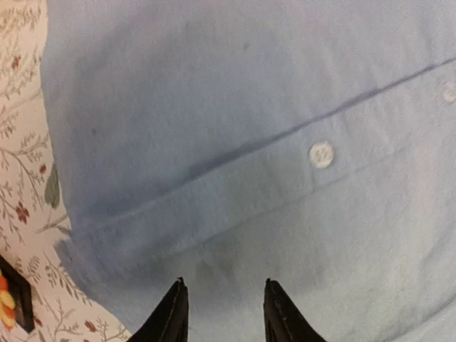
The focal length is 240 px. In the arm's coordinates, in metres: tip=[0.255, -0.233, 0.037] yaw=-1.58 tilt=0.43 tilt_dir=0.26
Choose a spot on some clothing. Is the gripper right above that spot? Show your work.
Clothing: at (190, 107)
Where the gripper would land: (232, 265)
Gap right in the image ≈ -0.021 m
Gap up in the image ≈ 0.081 m
Image right, in the arm's axes = (cos(yaw), sin(yaw)) = (cos(-1.58), sin(-1.58)) = (-0.009, -1.000)
Image up, in the arm's axes = (-sin(yaw), cos(yaw)) = (1.000, -0.009)
Move = gap right × image right + gap up × image up = -0.021 × (-0.009, -1.000) + 0.081 × (1.000, -0.009) = (0.081, 0.020) m
Goal = tip + move = (0.255, -0.233) + (0.081, 0.020) = (0.336, -0.213) m
Distance to move = √(0.081² + 0.020²) = 0.083 m
Lined up (within 0.02 m)? 0.083 ≥ 0.02, so no
